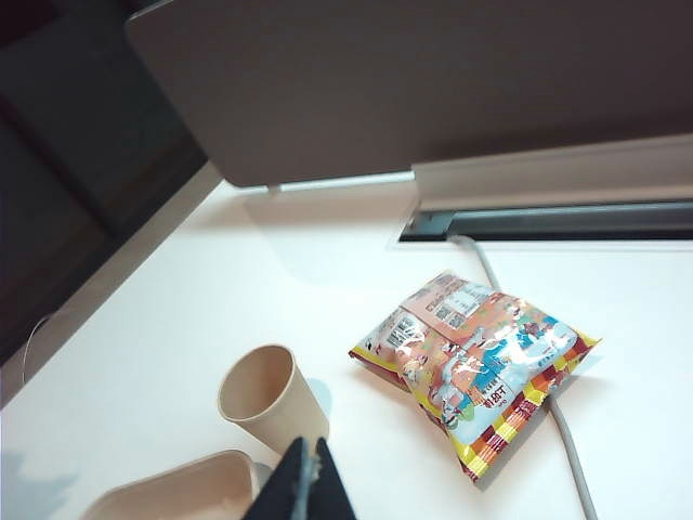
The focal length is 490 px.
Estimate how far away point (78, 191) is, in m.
2.94
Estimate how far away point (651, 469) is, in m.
0.34
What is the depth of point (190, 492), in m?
0.45
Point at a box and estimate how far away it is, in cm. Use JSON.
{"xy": [190, 489], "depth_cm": 44.8}
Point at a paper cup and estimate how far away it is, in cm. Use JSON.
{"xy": [261, 393], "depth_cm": 45.4}
